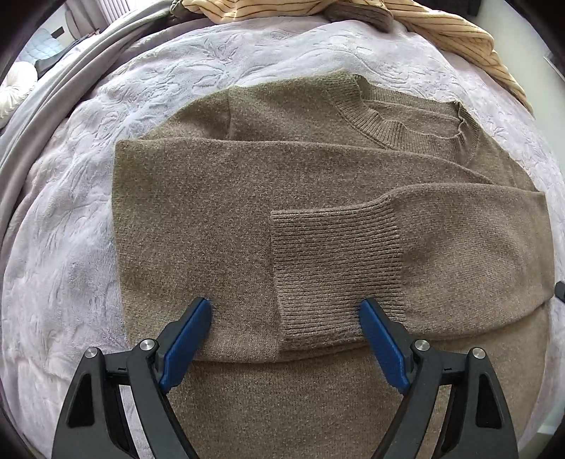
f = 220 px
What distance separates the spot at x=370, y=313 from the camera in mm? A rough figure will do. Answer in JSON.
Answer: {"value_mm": 101}
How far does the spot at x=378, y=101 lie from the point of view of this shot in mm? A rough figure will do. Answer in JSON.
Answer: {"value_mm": 169}
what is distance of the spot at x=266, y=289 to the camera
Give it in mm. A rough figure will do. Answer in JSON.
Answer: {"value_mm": 128}
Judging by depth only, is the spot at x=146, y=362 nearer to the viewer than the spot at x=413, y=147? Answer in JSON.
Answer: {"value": true}
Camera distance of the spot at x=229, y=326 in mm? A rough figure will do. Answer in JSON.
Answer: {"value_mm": 120}
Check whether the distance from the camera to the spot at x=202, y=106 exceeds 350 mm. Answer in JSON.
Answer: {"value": false}
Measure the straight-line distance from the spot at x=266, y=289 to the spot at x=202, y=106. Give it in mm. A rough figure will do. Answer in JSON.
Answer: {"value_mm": 157}
